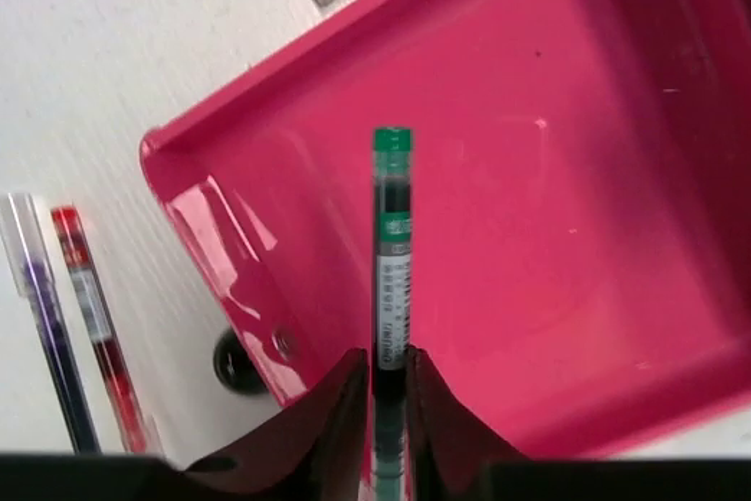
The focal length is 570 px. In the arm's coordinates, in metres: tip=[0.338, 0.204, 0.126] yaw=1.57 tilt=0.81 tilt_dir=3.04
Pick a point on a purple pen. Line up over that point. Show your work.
Purple pen: at (15, 212)
Spot straight below the gripper: (386, 361)
Error right in the picture ≈ -0.154 m
Error up in the picture ≈ 0.045 m
Picture right, in the arm's axes = (cos(yaw), sin(yaw)) = (cos(1.57), sin(1.57)) = (0.001, 1.000)
Picture up, in the arm's axes = (-sin(yaw), cos(yaw)) = (-1.000, 0.001)
Move = error right * picture right + error up * picture up = -0.154 * (0.001, 1.000) + 0.045 * (-1.000, 0.001) = (-0.045, -0.154) m
New position = tip + move = (0.338, 0.204) + (-0.045, -0.154) = (0.293, 0.050) m
Length of the move = sqrt((-0.045)^2 + (-0.154)^2) = 0.160 m
Lined up before the move (within 0.02 m)? 0.160 >= 0.02, so no
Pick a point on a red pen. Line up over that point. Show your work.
Red pen: at (140, 435)
Spot straight below the gripper: (386, 361)
Error right in the picture ≈ -0.105 m
Error up in the picture ≈ -0.054 m
Picture right, in the arm's axes = (cos(yaw), sin(yaw)) = (cos(1.57), sin(1.57)) = (0.001, 1.000)
Picture up, in the arm's axes = (-sin(yaw), cos(yaw)) = (-1.000, 0.001)
Move = error right * picture right + error up * picture up = -0.105 * (0.001, 1.000) + (-0.054) * (-1.000, 0.001) = (0.054, -0.105) m
New position = tip + move = (0.338, 0.204) + (0.054, -0.105) = (0.392, 0.099) m
Length of the move = sqrt(0.054^2 + (-0.105)^2) = 0.118 m
Lined up before the move (within 0.02 m)? 0.118 >= 0.02, so no
